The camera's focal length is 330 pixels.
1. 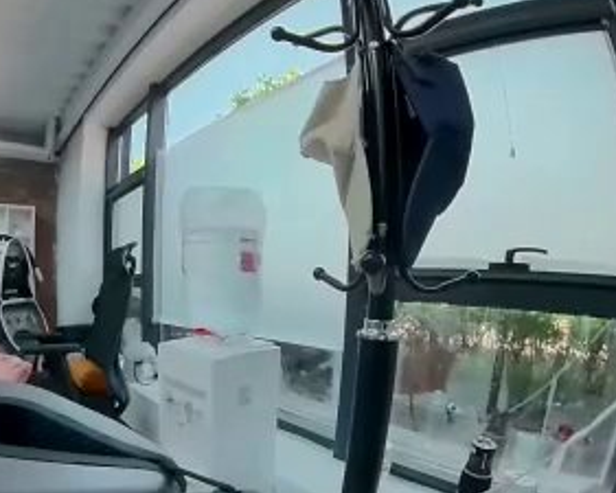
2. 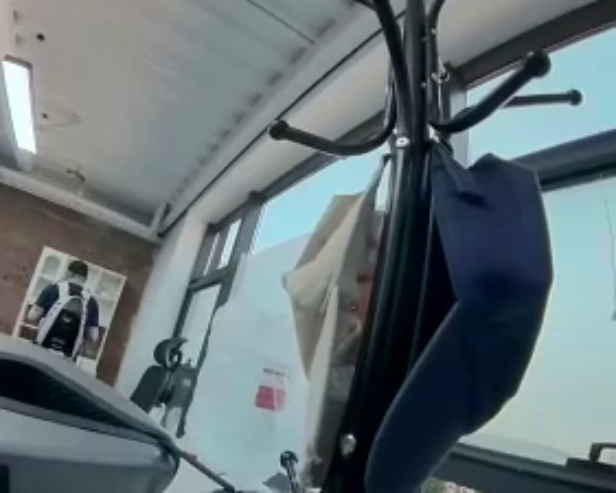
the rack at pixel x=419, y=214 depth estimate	25.8 cm
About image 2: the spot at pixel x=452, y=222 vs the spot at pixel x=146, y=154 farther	the spot at pixel x=146, y=154
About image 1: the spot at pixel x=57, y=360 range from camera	104.8 cm
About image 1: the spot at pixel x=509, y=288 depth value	90.6 cm
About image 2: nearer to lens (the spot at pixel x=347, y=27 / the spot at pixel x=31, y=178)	the spot at pixel x=347, y=27
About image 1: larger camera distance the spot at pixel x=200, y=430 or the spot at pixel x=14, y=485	the spot at pixel x=200, y=430
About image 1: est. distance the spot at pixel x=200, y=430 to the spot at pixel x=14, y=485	85.5 cm
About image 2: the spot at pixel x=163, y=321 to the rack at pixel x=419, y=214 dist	303.5 cm
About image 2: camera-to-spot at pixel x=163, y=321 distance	284.1 cm
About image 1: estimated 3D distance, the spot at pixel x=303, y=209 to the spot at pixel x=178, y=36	144.5 cm
